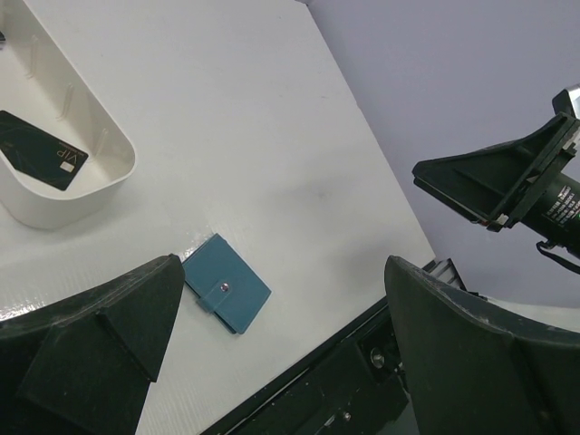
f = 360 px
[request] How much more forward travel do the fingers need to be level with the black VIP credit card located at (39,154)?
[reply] 187 mm.
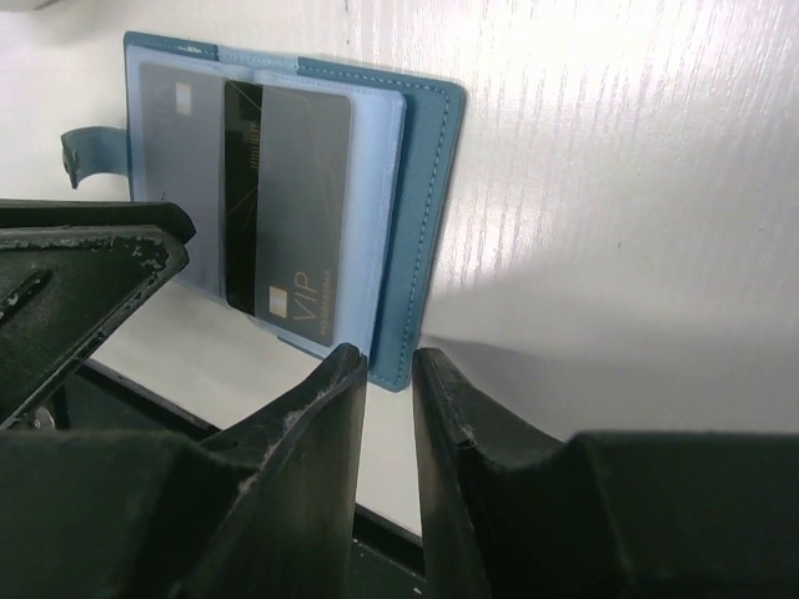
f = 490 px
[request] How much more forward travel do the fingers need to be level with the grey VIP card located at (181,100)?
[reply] 91 mm.
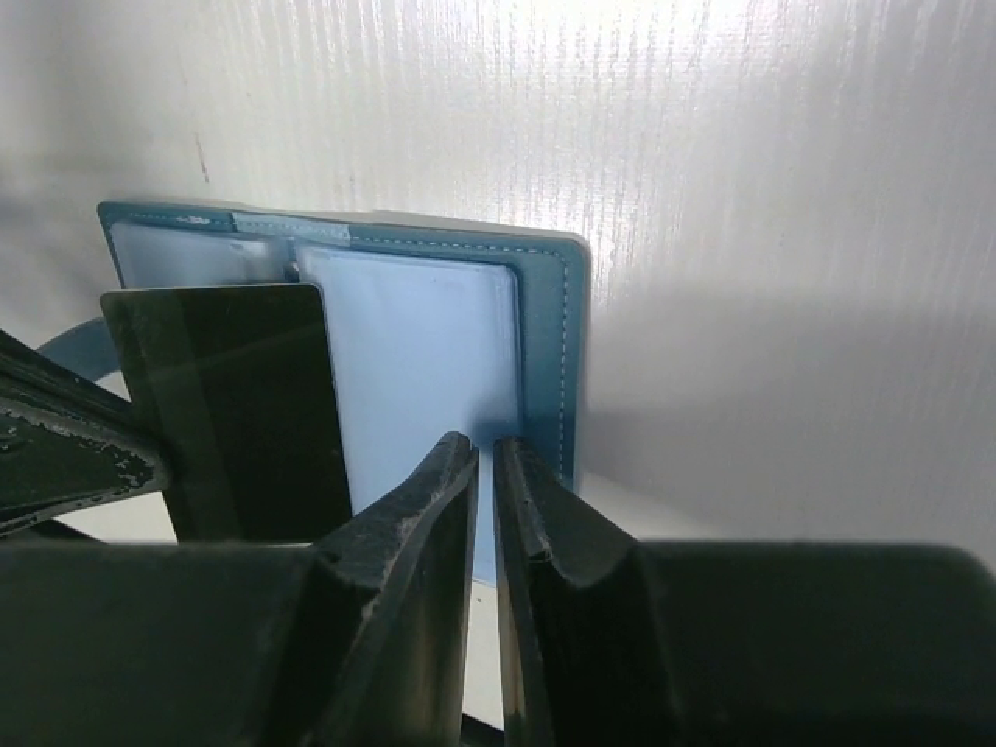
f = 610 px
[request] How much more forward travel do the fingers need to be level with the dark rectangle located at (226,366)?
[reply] 23 mm.
